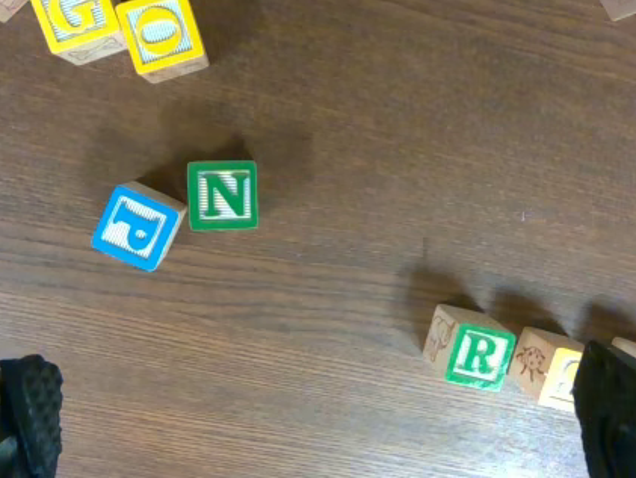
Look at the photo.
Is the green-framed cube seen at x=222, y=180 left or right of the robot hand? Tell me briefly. Going by the photo, left.
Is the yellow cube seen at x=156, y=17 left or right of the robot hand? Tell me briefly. Going by the photo, left.
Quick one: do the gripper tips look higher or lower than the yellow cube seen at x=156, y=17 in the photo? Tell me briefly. The gripper tips are lower in the photo.
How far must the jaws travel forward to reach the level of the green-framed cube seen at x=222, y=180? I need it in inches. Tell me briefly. It's 5.1 inches.
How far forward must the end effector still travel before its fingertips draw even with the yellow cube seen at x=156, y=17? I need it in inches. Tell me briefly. 5.9 inches forward.
